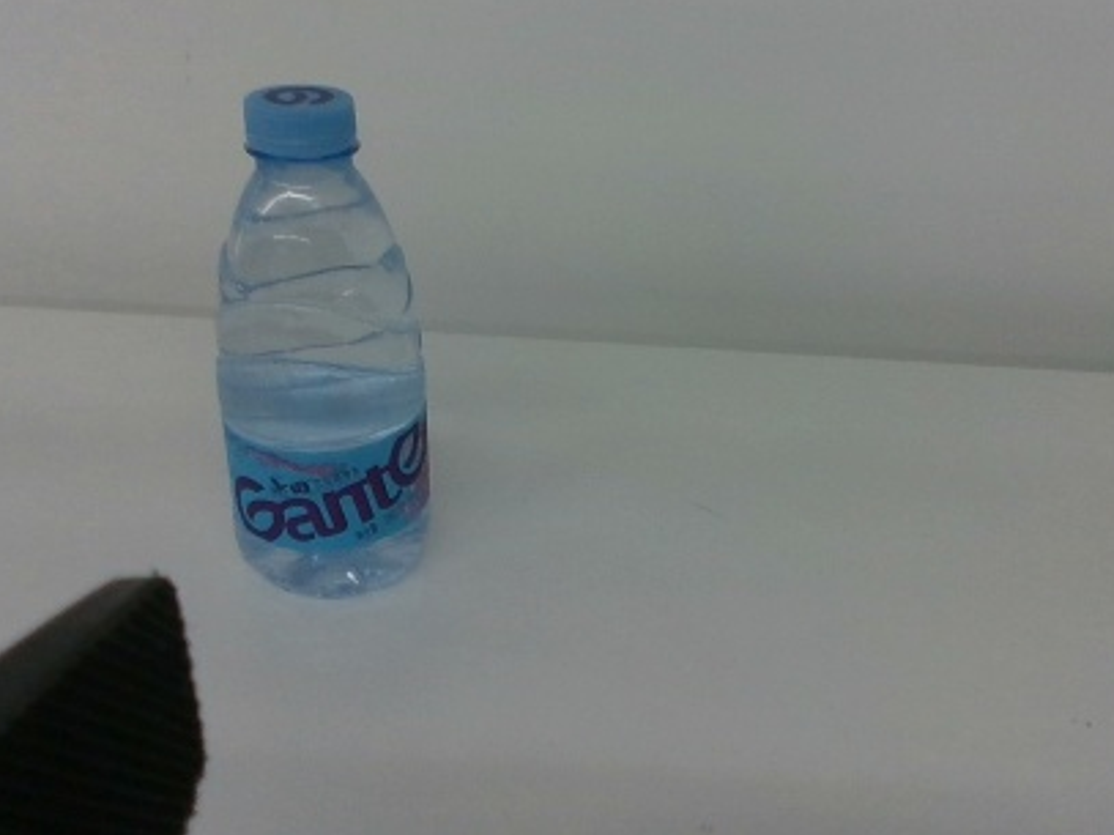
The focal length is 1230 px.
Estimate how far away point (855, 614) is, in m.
0.438
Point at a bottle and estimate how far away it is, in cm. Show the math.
Location: (316, 327)
Edge pixels: (294, 84), (340, 594)
Size in the image = sqrt((340 - 294)^2 + (594 - 84)^2) = 512 px
True size: about 17.1 cm
Depth = focal length * true size / size in the image = 1230 * 17.1 / 512 = 41.1 cm
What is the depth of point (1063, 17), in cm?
58.1
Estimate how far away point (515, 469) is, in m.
0.509
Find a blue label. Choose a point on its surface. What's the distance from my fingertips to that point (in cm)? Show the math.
Where the fingertips would meet: pixel (681, 685), depth: about 11.9 cm
Blue label: pixel (324, 499), depth: about 41.0 cm
Ahead = object depth - fingertip depth = 41.0 - 11.9 = 29.1 cm
Right of the fingertips: about -10.0 cm
Down from the fingertips: about 1.7 cm
Straight-line distance = sqrt(ahead^2 + right^2 + down^2) = sqrt(29.1^2 + (-10.0)^2 + 1.7^2) = 30.8 cm
